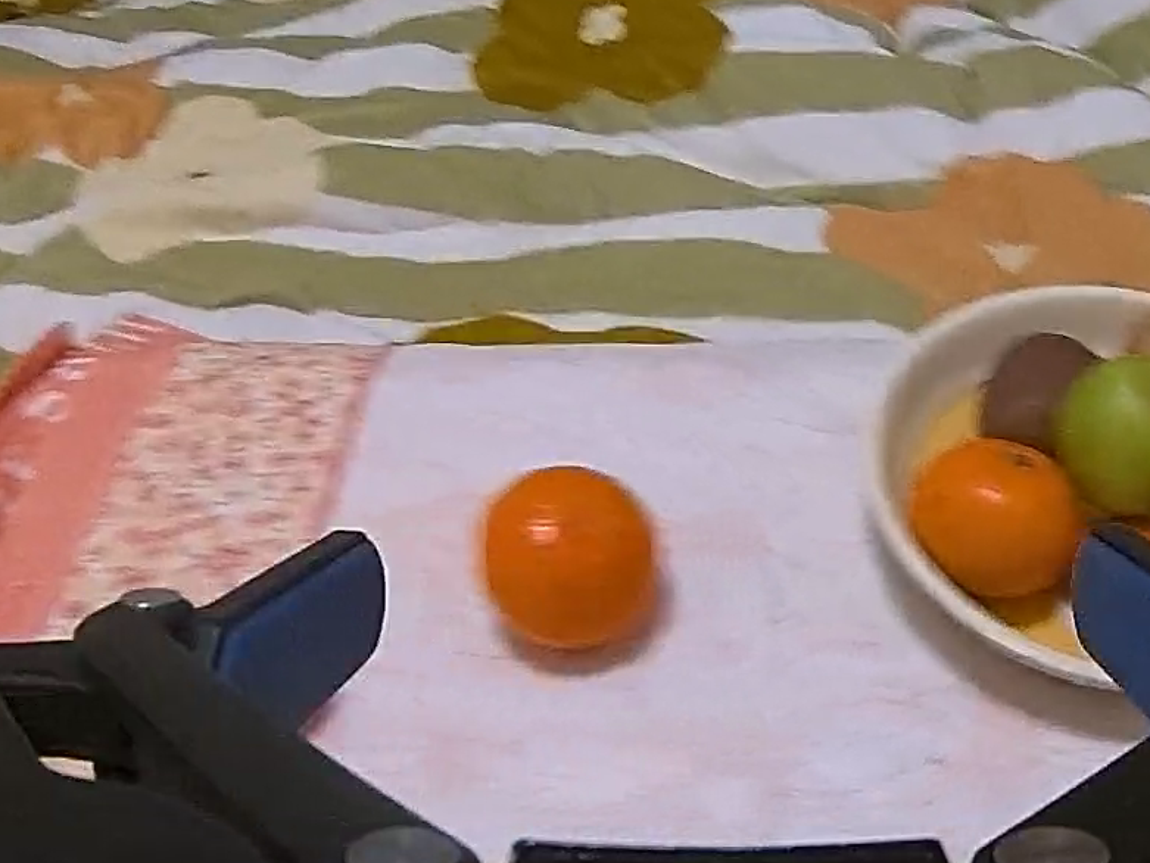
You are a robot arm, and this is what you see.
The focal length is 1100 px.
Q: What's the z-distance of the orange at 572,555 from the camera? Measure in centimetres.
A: About 34.3 centimetres
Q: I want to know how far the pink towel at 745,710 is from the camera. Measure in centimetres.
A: About 34.3 centimetres
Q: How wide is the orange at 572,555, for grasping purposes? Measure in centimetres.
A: About 6.0 centimetres
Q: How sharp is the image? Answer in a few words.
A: Slightly soft and blurry
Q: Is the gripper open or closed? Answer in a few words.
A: Wide open
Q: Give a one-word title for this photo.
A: Fruit
